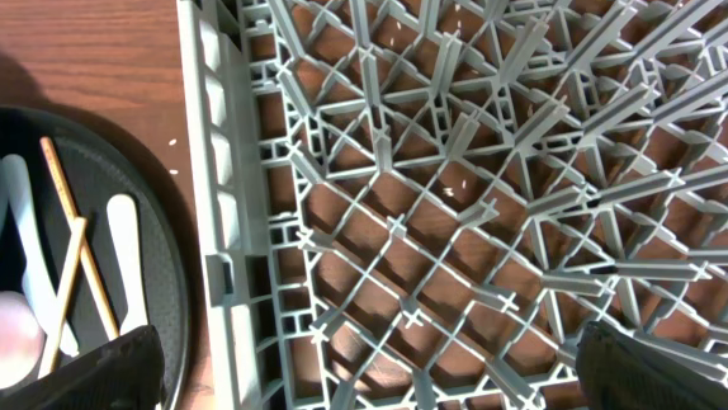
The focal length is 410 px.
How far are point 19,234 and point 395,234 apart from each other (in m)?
0.305

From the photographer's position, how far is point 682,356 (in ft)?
0.901

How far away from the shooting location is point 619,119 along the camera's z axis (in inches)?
10.73

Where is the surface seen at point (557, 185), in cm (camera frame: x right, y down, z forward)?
(14.7, -1.4, 31.0)

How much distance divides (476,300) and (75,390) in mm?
269

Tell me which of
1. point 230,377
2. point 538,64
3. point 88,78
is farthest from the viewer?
point 88,78

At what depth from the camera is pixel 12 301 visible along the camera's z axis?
320mm

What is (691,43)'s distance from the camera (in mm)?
314

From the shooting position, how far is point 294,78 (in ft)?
0.885

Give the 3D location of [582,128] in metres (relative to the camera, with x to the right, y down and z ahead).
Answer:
(0.165, -0.057, 0.308)

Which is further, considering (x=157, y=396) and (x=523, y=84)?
(x=523, y=84)

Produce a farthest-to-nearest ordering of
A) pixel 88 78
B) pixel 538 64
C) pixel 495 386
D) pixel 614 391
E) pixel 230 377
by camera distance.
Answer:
pixel 88 78 > pixel 538 64 > pixel 495 386 > pixel 230 377 > pixel 614 391

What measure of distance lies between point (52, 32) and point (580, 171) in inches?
18.49

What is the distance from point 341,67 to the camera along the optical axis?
33.3 cm

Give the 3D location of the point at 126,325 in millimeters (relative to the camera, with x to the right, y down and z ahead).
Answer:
(-187, 95, 323)

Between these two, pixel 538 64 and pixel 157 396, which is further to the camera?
pixel 538 64

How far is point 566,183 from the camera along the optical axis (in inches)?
12.20

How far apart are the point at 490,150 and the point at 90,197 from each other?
32.6 cm

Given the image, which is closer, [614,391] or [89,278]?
[614,391]

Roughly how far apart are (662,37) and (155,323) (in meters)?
0.437

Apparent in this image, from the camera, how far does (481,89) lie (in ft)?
1.080

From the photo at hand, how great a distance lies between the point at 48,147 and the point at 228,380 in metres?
0.268

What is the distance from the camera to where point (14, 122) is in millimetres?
348
